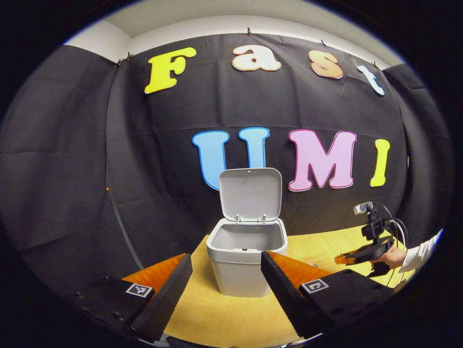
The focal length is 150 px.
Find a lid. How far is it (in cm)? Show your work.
Position in the image: (250, 185)
Opposite edges: (220, 195), (281, 194)
Span in pixels = √((281 − 220)² + (195 − 194)²) = 61 px
Real span ≈ 19.5 cm
Depth = focal length × real span / span in pixels = 150 × 19.5 / 61 = 48.0 cm
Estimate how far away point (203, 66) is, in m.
0.566
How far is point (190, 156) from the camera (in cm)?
67.8
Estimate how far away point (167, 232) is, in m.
0.811
